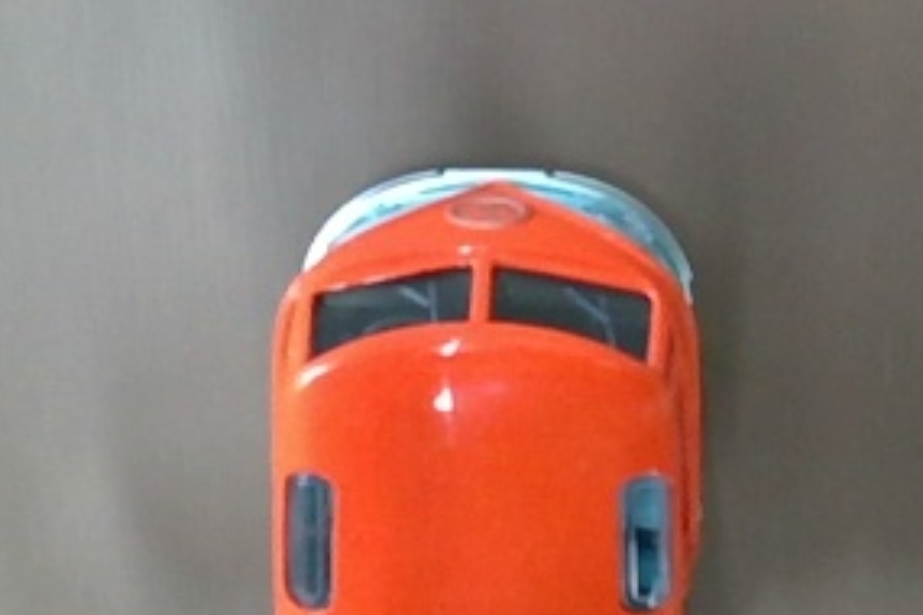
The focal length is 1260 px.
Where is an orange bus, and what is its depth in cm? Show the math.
Position in the image: (487, 338)
Edges: (276, 602), (684, 602)
Size in pixels = 684 - 276 = 408 px
Physical size: about 4.2 cm
Depth = focal length * physical size / size in pixels = 1260 * 4.2 / 408 = 13.0 cm
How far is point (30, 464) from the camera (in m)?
0.163
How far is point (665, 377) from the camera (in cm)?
13.0
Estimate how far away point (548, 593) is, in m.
0.125
